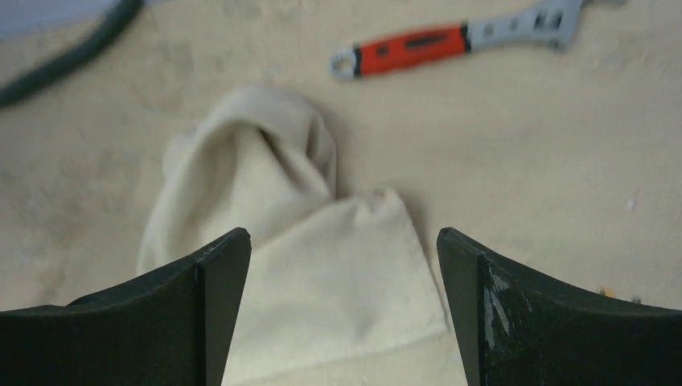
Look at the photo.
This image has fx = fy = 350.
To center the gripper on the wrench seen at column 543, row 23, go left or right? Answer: Right.
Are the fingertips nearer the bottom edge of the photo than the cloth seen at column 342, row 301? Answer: No.
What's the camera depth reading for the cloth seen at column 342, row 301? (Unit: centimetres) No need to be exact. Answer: 29 centimetres.
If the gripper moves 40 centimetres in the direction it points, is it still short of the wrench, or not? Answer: No.
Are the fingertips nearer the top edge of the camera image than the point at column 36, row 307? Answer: Yes.
